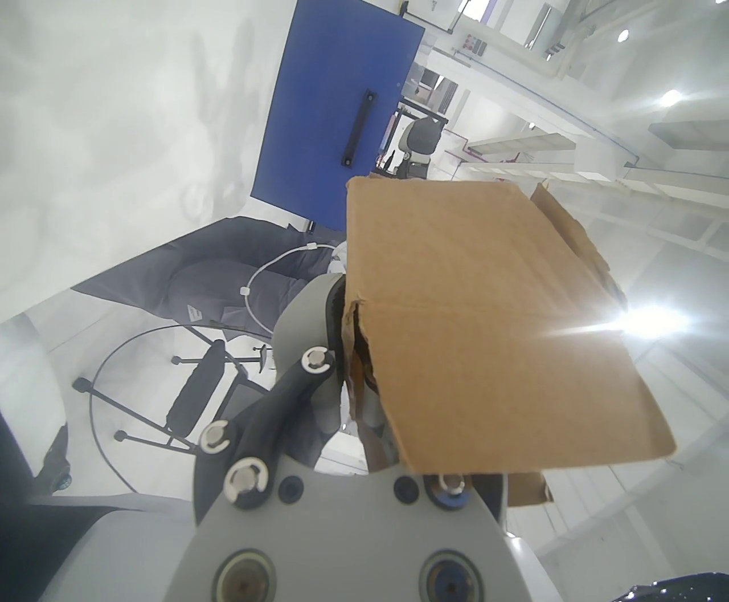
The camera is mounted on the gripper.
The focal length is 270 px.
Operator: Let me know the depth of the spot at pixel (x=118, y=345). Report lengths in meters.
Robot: ~1.27 m
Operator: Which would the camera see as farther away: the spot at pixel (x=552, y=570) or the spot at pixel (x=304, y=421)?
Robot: the spot at pixel (x=552, y=570)
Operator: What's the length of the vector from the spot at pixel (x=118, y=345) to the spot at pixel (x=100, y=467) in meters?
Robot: ~0.70 m
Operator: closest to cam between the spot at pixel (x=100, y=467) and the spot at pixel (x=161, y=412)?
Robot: the spot at pixel (x=100, y=467)
